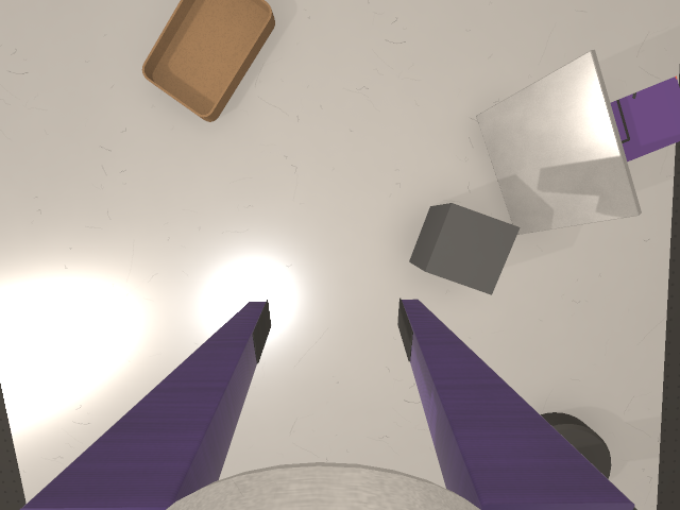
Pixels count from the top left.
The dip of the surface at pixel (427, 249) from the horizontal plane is 89 degrees.
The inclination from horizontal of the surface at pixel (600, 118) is 58 degrees.
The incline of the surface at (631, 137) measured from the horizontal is 0 degrees.
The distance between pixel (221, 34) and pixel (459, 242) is 0.268m.
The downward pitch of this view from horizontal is 83 degrees.
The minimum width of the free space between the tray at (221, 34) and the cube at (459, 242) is 0.203m.
